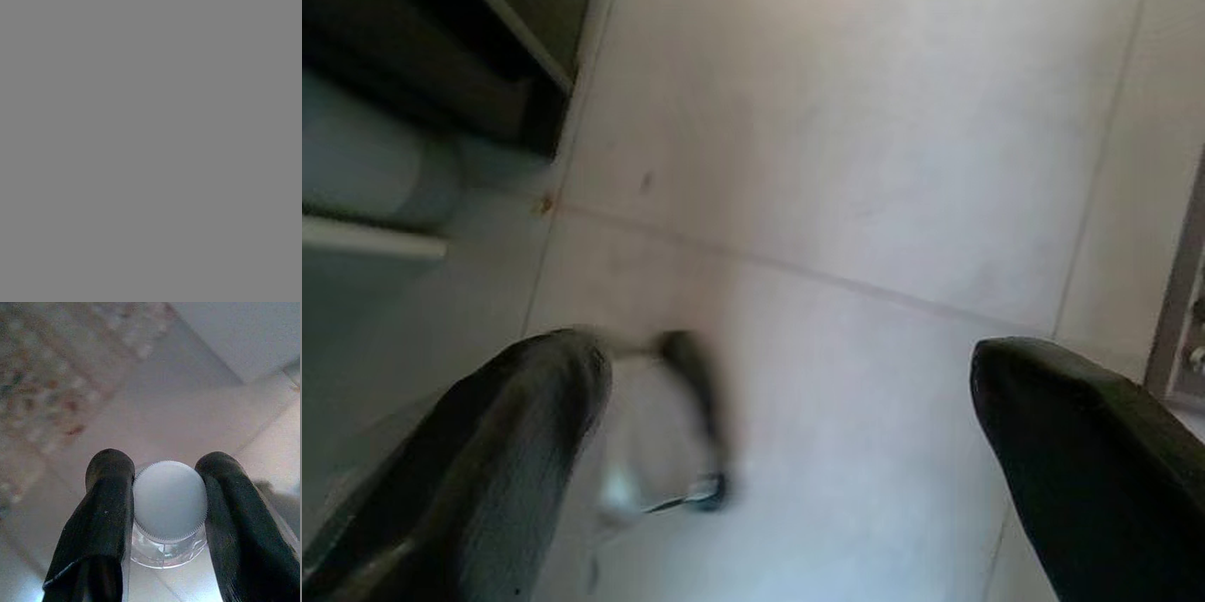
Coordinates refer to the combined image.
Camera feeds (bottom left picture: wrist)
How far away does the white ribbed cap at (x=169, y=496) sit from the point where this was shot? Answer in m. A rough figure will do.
Roughly 0.09 m.
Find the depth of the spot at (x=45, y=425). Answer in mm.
It's 661 mm away.
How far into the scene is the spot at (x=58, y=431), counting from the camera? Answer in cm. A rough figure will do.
The camera is 66 cm from the spot at (x=58, y=431).
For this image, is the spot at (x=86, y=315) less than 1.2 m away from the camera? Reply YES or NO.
YES.
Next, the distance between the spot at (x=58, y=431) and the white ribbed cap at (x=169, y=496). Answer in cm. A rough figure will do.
Roughly 63 cm.
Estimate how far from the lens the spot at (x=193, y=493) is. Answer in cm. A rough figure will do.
The spot at (x=193, y=493) sits about 9 cm away.
